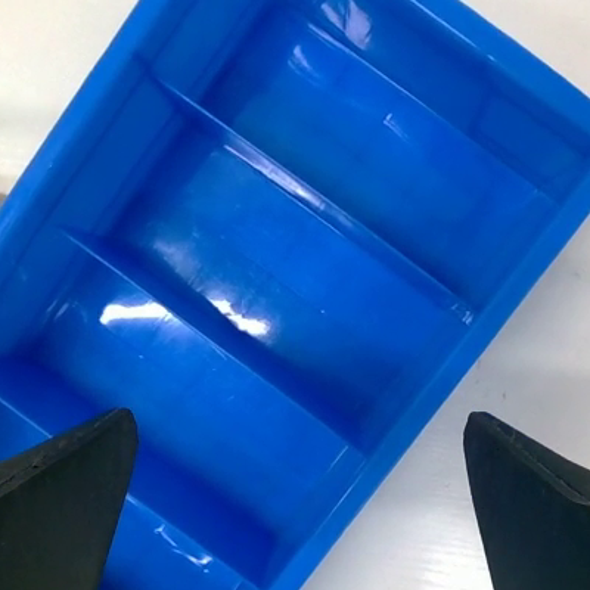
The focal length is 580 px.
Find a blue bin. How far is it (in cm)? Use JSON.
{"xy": [288, 210], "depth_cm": 31.7}
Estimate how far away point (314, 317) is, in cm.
31.9
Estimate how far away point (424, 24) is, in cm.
24.4
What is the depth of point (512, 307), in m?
0.24
